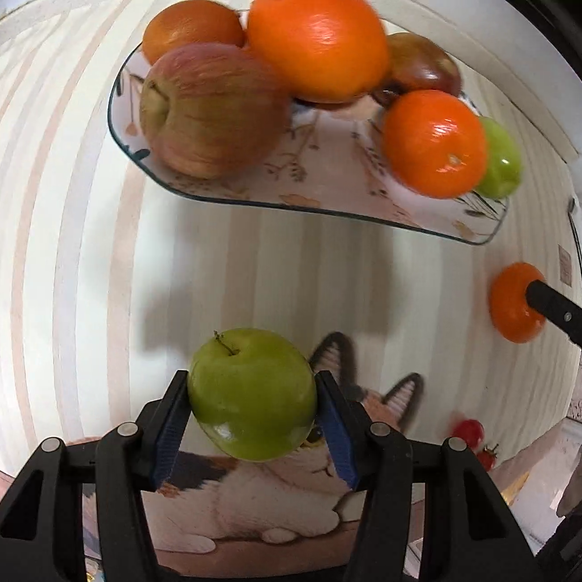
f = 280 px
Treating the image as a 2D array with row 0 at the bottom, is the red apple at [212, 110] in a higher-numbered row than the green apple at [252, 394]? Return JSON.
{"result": "yes"}

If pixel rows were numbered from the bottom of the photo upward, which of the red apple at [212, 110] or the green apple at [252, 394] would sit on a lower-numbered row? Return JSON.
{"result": "the green apple"}

